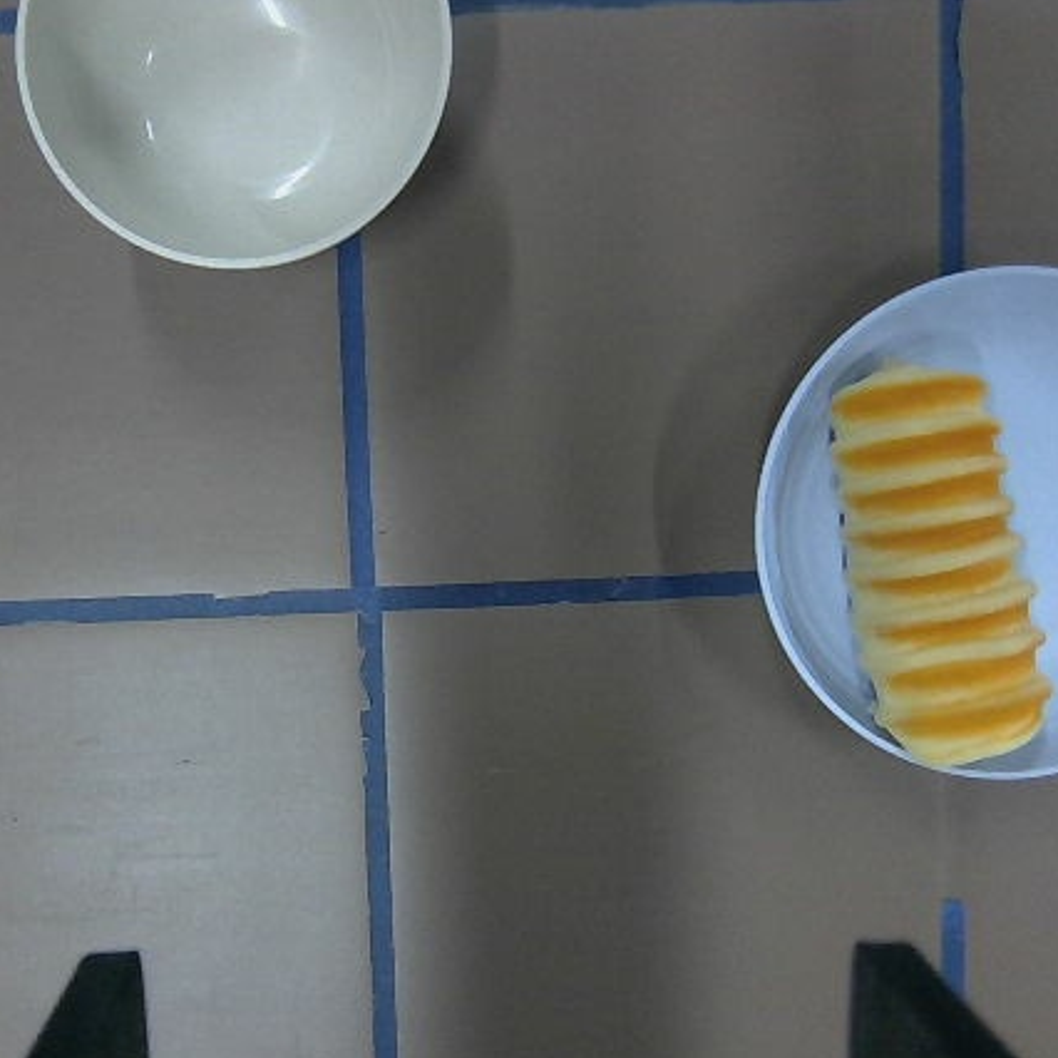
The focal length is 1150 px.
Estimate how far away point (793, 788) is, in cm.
48.1
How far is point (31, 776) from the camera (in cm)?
48.3
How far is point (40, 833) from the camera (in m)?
0.48
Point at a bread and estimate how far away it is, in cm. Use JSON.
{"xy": [949, 639], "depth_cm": 42.6}
